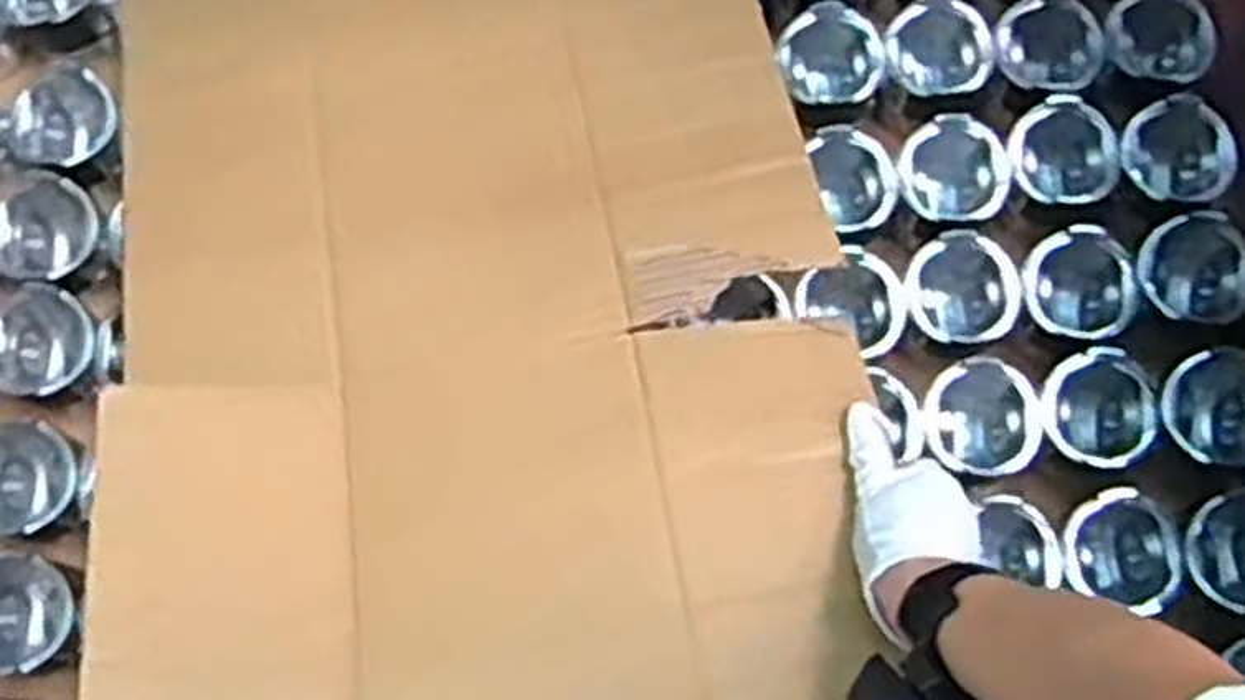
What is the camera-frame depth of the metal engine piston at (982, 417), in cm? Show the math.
Edge pixels: (923, 417), (1041, 417)
Physical size parallel to the image plane ≈ 8.4 cm
Size in pixels = 1041 - 923 = 118 px
Focal length ≈ 1260 px
Depth = focal length × physical size / size in pixels = 1260 × 8.4 / 118 = 89.7 cm
